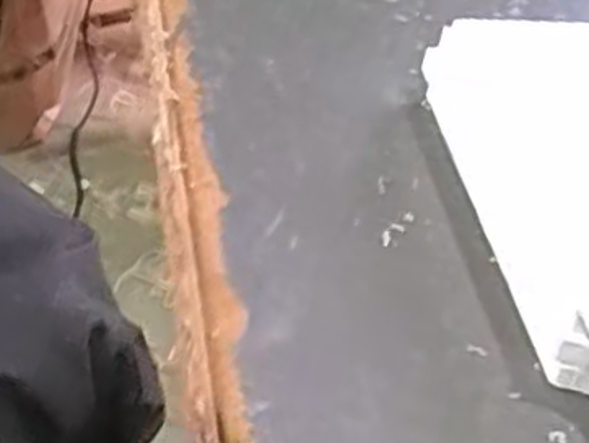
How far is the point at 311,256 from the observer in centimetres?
45.7

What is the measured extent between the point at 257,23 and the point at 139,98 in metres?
1.175

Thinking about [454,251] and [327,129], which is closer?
[454,251]

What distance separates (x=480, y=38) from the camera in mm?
542

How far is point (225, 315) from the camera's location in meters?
0.431

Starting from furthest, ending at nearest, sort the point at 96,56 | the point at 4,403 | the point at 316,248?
the point at 96,56 → the point at 316,248 → the point at 4,403

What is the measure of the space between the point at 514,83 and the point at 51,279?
0.342m

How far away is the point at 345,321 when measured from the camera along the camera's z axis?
0.433 m

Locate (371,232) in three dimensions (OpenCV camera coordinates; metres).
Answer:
(0.034, 0.005, 0.476)

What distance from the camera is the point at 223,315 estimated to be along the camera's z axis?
43.2 centimetres

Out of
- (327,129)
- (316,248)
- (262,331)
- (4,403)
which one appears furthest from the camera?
(327,129)

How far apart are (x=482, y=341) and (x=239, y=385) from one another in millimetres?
103

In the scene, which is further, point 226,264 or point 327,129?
point 327,129

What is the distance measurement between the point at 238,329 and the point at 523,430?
113mm

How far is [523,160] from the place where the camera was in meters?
0.588

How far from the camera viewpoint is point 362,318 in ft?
1.434

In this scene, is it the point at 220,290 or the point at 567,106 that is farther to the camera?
the point at 567,106

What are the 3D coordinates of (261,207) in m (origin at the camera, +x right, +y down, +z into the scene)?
(-0.015, -0.006, 0.471)

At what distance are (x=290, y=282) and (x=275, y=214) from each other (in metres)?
0.040

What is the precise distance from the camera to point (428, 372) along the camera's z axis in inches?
16.62

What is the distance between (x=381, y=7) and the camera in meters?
0.629

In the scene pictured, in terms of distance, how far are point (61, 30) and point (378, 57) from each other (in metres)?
1.123

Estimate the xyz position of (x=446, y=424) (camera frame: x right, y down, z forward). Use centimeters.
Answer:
(5.6, 7.5, 40.7)
